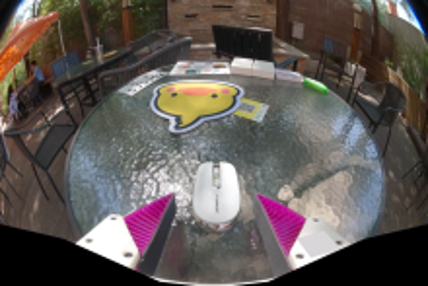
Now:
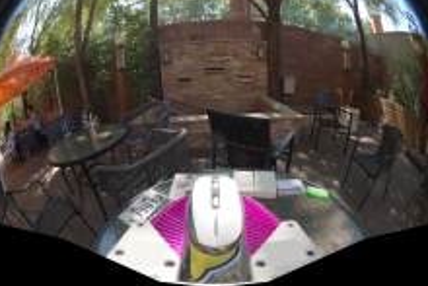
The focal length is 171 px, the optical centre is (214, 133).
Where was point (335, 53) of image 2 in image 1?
[347, 13]
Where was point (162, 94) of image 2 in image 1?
[168, 27]
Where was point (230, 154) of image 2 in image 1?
hidden
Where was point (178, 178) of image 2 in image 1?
[179, 64]
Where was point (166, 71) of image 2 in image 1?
[172, 7]
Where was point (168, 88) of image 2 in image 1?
[174, 23]
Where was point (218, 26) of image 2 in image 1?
out of view
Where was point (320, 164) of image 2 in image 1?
hidden
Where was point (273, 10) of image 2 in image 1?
out of view
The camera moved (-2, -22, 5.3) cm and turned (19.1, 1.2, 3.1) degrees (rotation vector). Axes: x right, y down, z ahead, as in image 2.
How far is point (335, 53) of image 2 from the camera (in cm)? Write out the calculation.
In image 1: (347, 13)
Lens distortion: too large to triangulate
Depth by eye ≈ 378.8 cm
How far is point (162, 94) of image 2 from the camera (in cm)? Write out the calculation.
In image 1: (168, 27)
Lens distortion: too large to triangulate
Depth by eye ≈ 401.7 cm
